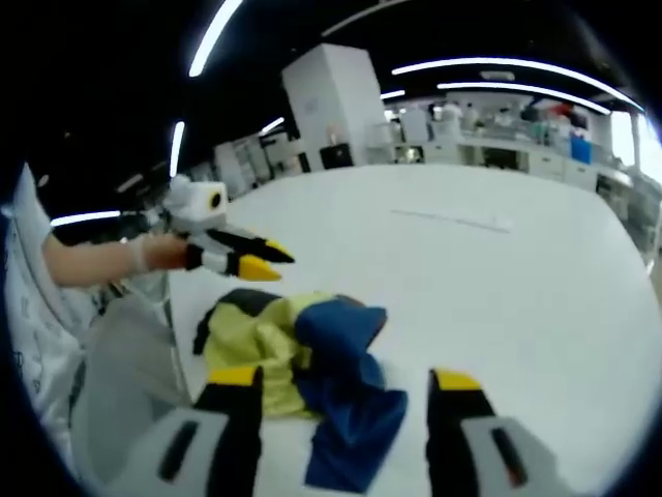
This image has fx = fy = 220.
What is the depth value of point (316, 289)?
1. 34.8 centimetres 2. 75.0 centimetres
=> 1
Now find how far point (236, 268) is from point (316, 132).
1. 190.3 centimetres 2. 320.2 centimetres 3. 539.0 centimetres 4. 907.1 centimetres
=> 2
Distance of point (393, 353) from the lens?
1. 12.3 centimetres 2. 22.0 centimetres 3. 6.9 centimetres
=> 2
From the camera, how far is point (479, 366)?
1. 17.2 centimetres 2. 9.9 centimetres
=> 1
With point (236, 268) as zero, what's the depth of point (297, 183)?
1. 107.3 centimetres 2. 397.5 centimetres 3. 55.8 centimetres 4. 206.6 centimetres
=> 1
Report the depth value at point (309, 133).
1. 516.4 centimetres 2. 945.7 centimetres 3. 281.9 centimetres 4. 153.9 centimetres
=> 3
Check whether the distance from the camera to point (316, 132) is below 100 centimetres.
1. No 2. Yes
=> 1
